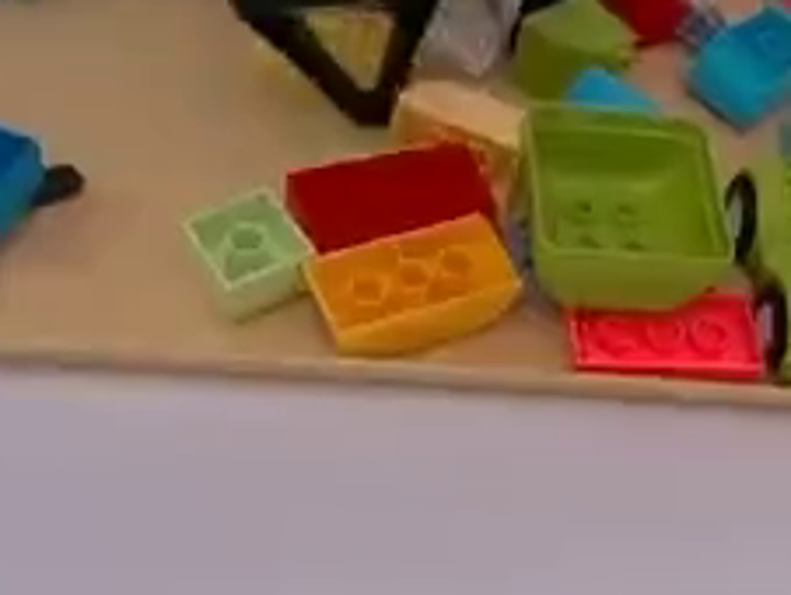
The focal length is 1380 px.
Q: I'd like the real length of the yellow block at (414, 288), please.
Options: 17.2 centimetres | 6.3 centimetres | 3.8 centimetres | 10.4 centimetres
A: 6.3 centimetres
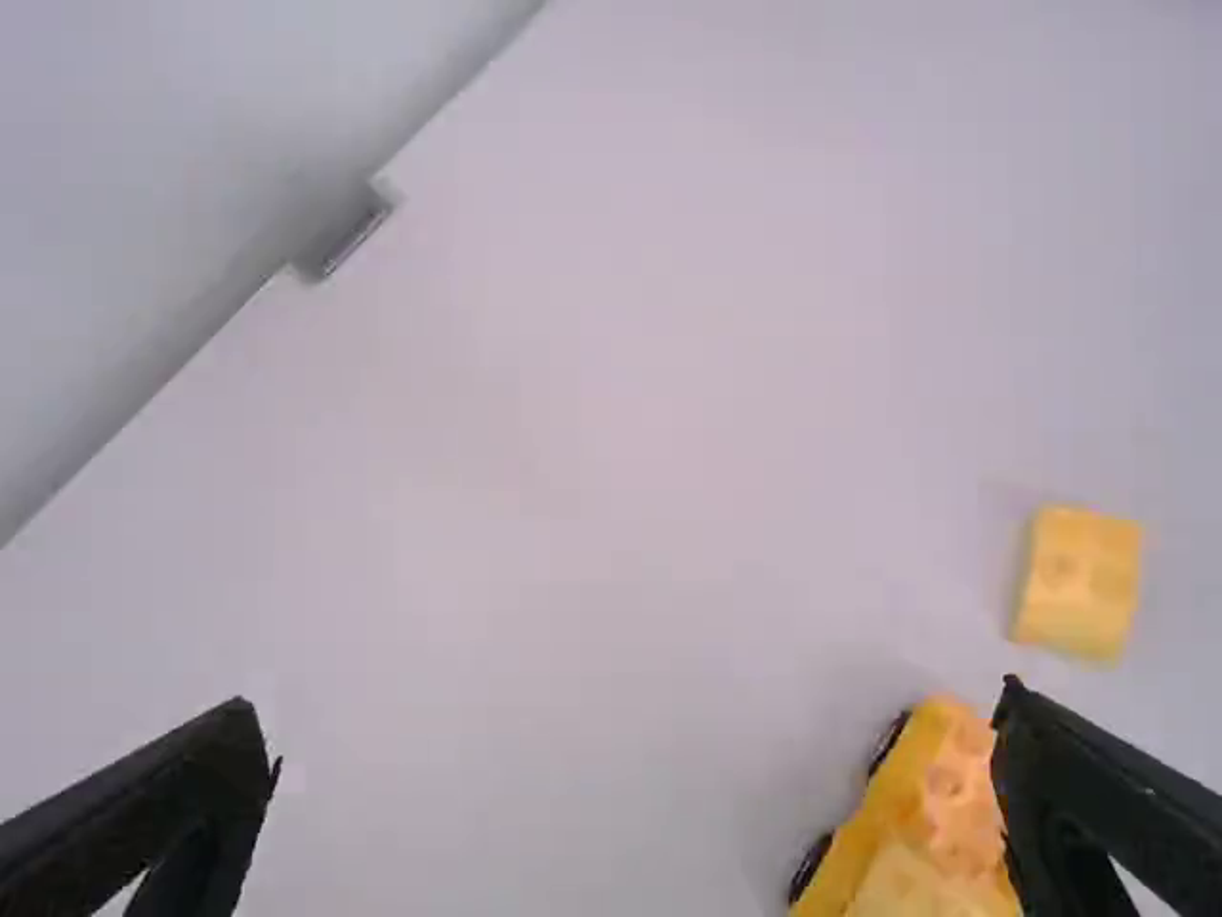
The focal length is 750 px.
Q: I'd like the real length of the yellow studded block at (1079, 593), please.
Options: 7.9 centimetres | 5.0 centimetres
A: 5.0 centimetres
